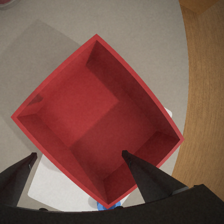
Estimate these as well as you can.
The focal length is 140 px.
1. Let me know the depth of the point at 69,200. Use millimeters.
272mm or so.
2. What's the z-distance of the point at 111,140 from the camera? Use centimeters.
I'd say 27.8cm.
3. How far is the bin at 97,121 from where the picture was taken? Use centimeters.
That's 26.9cm.
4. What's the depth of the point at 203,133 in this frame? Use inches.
43.0in.
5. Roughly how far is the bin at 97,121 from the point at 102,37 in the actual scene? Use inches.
Estimated: 7.2in.
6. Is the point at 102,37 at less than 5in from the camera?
No
